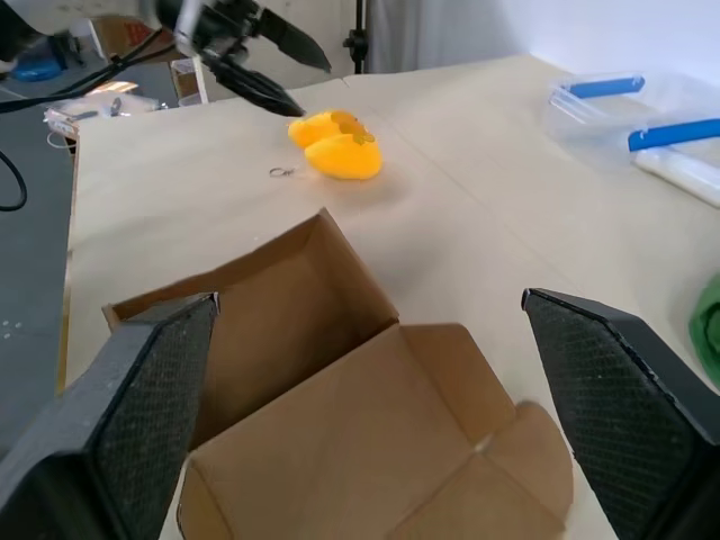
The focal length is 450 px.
point [551, 284]/point [380, 446] closer to camera ... point [380, 446]
point [313, 395]/point [149, 442] closer to camera ... point [149, 442]
point [556, 272]/point [290, 300] closer to camera ... point [290, 300]
